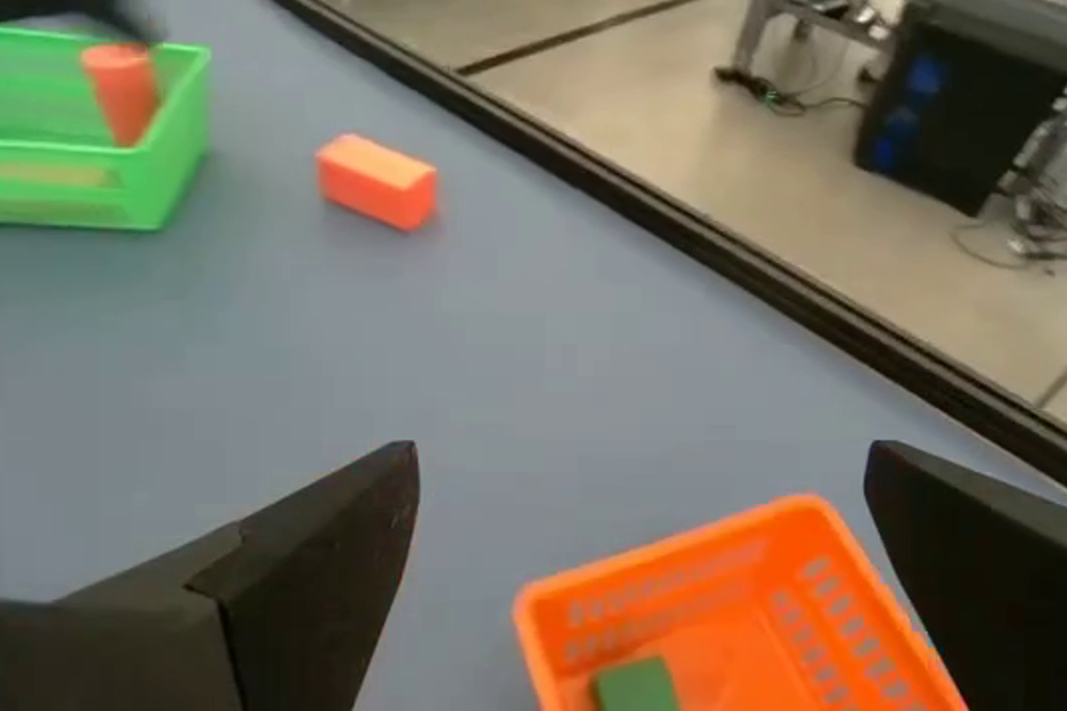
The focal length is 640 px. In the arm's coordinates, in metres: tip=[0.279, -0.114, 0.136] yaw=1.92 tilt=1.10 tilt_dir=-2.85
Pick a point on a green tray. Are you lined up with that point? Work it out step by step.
Green tray: at (34, 170)
Going straight down, the gripper lands at: (562, 691)
Gap right in the picture: about -0.256 m
Gap up in the picture: about 0.203 m
Picture right, in the arm's axes = (cos(yaw), sin(yaw)) = (cos(1.92), sin(1.92)) = (-0.342, 0.940)
Picture up, in the arm's axes = (-sin(yaw), cos(yaw)) = (-0.940, -0.342)
Move = gap right * picture right + gap up * picture up = -0.256 * (-0.342, 0.940) + 0.203 * (-0.940, -0.342) = (-0.103, -0.310) m
Goal = tip + move = (0.279, -0.114) + (-0.103, -0.310) = (0.176, -0.424) m
Length of the move = sqrt((-0.103)^2 + (-0.310)^2) = 0.327 m
Lined up (within 0.02 m)? 0.327 >= 0.02, so no
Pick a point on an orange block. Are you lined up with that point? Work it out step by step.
Orange block: at (375, 182)
Going straight down, the gripper lands at: (562, 691)
Gap right in the picture: about -0.110 m
Gap up in the picture: about 0.244 m
Picture right, in the arm's axes = (cos(yaw), sin(yaw)) = (cos(1.92), sin(1.92)) = (-0.342, 0.940)
Picture up, in the arm's axes = (-sin(yaw), cos(yaw)) = (-0.940, -0.342)
Move = gap right * picture right + gap up * picture up = -0.110 * (-0.342, 0.940) + 0.244 * (-0.940, -0.342) = (-0.192, -0.187) m
Goal = tip + move = (0.279, -0.114) + (-0.192, -0.187) = (0.087, -0.301) m
Length of the move = sqrt((-0.192)^2 + (-0.187)^2) = 0.268 m
Lined up (within 0.02 m)? 0.268 >= 0.02, so no
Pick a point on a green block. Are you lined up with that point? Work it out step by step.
Green block: at (632, 684)
Going straight down, the gripper lands at: (562, 691)
Gap right in the picture: about 0.022 m
Gap up in the picture: about 0.001 m
Picture right, in the arm's axes = (cos(yaw), sin(yaw)) = (cos(1.92), sin(1.92)) = (-0.342, 0.940)
Picture up, in the arm's axes = (-sin(yaw), cos(yaw)) = (-0.940, -0.342)
Move = gap right * picture right + gap up * picture up = 0.022 * (-0.342, 0.940) + 0.001 * (-0.940, -0.342) = (-0.008, 0.020) m
Goal = tip + move = (0.279, -0.114) + (-0.008, 0.020) = (0.271, -0.094) m
Length of the move = sqrt((-0.008)^2 + 0.020^2) = 0.022 m
Lined up (within 0.02 m)? 0.022 >= 0.02, so no
